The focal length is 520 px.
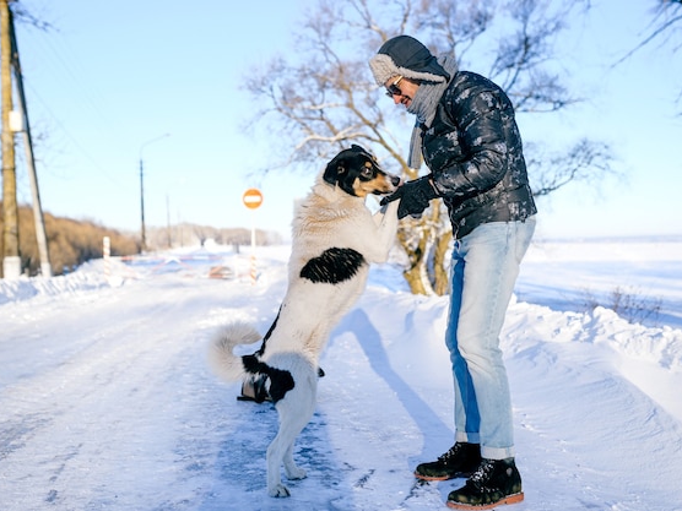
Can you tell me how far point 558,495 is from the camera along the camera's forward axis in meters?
2.54

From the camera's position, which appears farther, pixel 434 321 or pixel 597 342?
pixel 434 321

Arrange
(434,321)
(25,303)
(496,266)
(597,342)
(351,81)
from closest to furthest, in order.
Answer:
1. (496,266)
2. (597,342)
3. (434,321)
4. (25,303)
5. (351,81)

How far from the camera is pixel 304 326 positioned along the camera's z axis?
291 cm

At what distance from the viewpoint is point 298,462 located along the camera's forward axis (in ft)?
10.1

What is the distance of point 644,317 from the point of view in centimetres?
1223

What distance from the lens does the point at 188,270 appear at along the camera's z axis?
85.9 ft

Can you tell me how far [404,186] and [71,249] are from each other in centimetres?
3175

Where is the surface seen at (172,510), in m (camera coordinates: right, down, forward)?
(-0.78, 1.19, 2.42)

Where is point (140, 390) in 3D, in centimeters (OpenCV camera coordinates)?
(-179, 120, 463)

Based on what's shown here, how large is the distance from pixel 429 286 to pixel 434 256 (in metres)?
1.04

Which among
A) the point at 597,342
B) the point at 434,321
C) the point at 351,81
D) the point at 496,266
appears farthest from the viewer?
the point at 351,81

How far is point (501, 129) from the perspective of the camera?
2.56 metres

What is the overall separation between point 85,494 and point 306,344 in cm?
132

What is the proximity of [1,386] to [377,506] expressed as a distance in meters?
3.98

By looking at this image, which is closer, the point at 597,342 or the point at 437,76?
the point at 437,76

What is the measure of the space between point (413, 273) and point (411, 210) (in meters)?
14.7

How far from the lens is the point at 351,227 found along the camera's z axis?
3.07 m

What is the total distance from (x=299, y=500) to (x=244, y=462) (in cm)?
58

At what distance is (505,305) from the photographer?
2685 millimetres

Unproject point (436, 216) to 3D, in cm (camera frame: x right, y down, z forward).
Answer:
(299, -124, 1637)

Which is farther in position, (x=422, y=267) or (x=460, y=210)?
(x=422, y=267)

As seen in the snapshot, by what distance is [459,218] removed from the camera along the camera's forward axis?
9.19 feet
